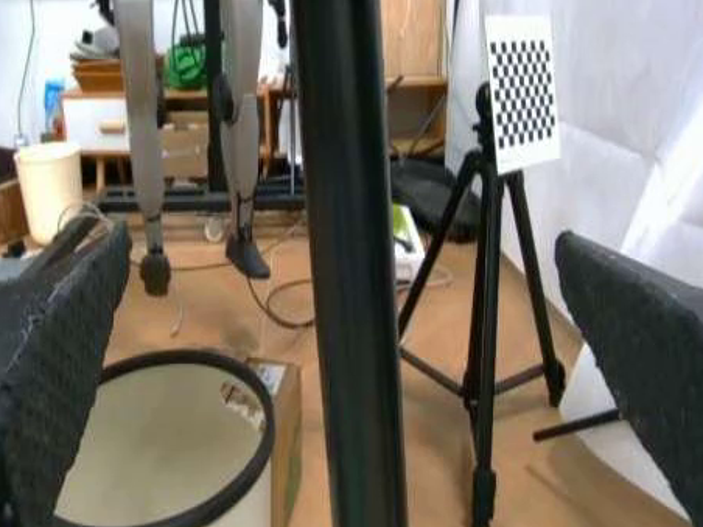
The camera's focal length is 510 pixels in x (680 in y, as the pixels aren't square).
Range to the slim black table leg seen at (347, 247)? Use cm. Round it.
27 cm
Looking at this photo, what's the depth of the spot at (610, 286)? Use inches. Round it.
4 in
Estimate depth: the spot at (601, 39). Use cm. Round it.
121 cm
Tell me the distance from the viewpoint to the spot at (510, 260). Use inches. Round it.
70 in
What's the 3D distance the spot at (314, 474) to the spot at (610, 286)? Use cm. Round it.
97 cm
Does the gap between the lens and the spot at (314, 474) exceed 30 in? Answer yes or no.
Yes
